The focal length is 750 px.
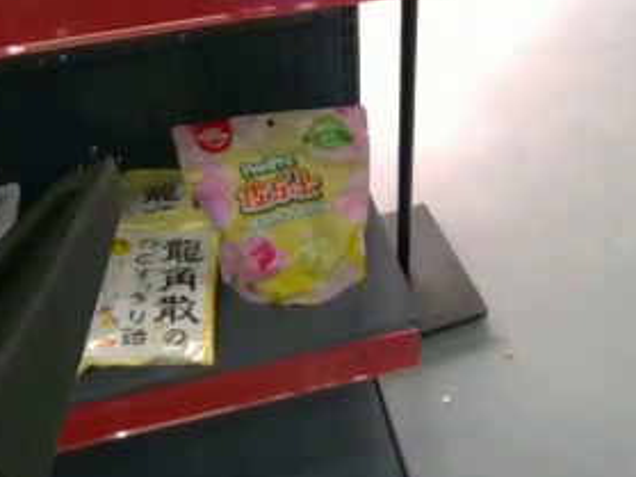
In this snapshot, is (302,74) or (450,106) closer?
(302,74)

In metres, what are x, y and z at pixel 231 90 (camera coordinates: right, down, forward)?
(-0.097, -0.169, 0.859)

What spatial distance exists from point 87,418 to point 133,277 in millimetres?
143

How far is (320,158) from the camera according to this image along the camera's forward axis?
2.217ft

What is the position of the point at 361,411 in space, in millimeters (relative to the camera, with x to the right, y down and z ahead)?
(68, 261, 1138)

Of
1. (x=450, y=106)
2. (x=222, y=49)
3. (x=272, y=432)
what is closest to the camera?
(x=222, y=49)

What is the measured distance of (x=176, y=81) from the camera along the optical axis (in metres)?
0.838

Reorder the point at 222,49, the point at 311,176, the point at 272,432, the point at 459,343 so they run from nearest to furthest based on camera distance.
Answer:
the point at 311,176 → the point at 222,49 → the point at 272,432 → the point at 459,343

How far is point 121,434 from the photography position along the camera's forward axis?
2.347 feet

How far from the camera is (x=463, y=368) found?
1.359 m

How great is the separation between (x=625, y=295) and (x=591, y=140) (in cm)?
46.2

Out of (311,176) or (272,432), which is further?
(272,432)

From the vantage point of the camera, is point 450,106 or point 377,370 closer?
point 377,370

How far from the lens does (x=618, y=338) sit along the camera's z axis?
1.404 m

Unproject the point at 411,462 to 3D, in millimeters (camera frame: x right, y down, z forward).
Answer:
(157, 368, 1246)

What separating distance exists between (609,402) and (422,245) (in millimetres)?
448

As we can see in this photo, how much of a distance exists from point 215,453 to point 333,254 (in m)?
0.494

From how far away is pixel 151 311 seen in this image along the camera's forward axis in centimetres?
74.3

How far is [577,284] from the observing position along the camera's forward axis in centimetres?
148.9

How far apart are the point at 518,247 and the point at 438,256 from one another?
0.196 m

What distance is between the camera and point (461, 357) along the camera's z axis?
54.22 inches

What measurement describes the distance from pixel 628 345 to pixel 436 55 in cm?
94.6

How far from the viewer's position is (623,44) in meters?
2.022
